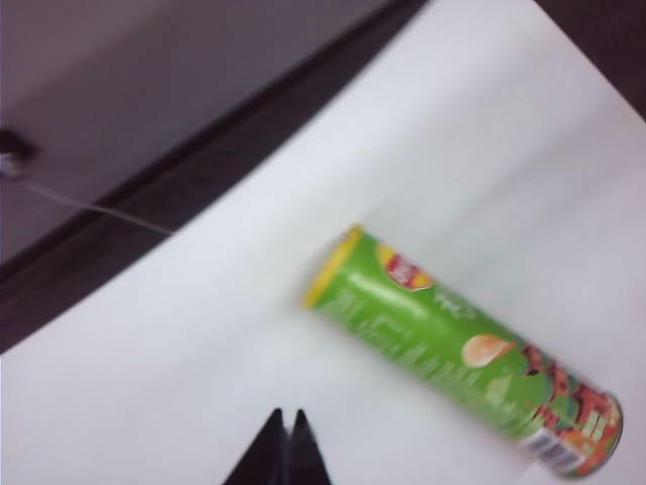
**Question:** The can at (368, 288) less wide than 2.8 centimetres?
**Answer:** no

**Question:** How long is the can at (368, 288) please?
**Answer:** ~20.6 centimetres

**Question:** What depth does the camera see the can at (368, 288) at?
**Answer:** ~27.1 centimetres

